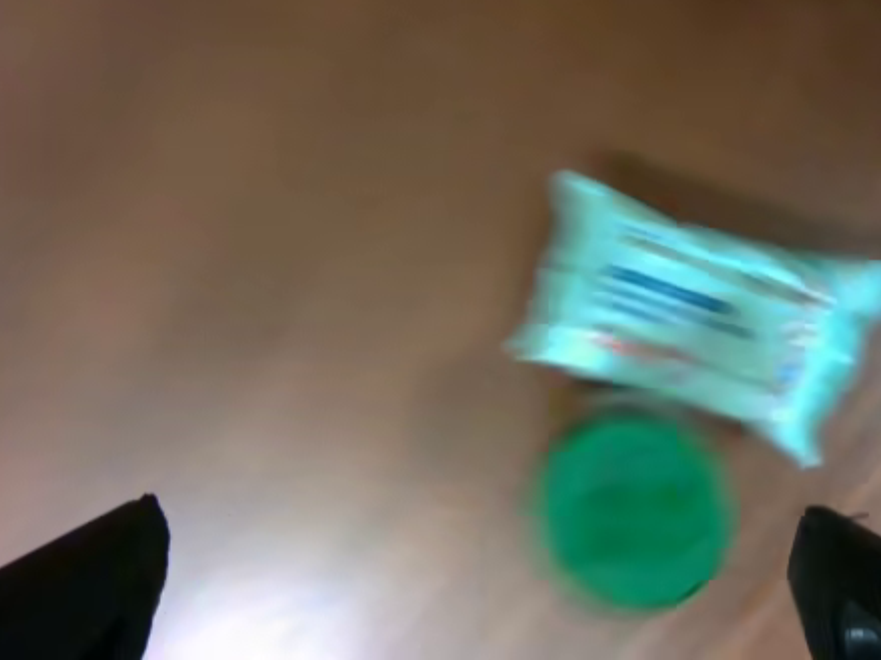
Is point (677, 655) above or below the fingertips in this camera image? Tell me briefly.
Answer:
Point (677, 655) appears below the fingertips in the camera image.
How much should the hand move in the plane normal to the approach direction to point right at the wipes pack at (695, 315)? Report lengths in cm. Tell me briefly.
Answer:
It's 9.5 cm to the right and 5.5 cm down.
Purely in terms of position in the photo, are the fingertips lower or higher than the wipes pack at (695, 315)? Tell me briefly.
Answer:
In the photo, the fingertips appear lower than the wipes pack at (695, 315).
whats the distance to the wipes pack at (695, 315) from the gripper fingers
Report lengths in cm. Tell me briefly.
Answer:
The wipes pack at (695, 315) is 21.7 cm away.
